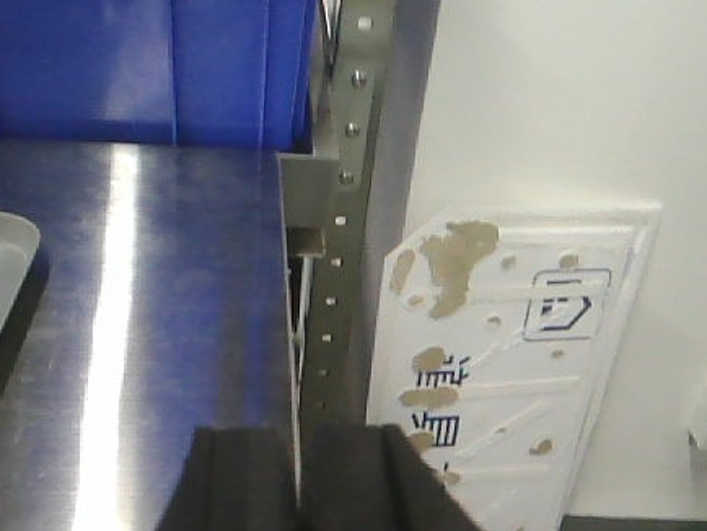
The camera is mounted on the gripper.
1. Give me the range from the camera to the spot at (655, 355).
roughly 106.3 cm
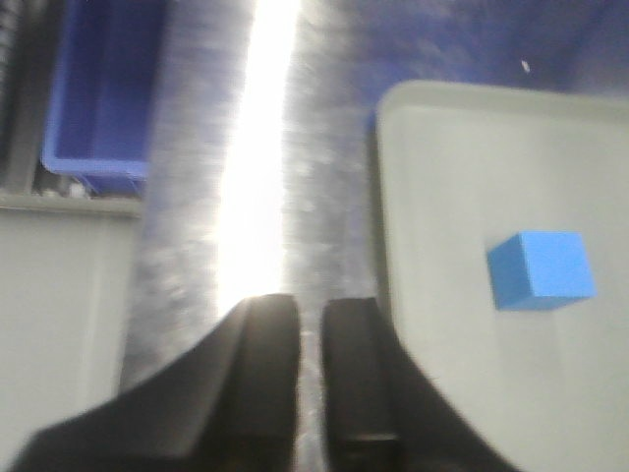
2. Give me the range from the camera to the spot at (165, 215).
roughly 26.5 cm
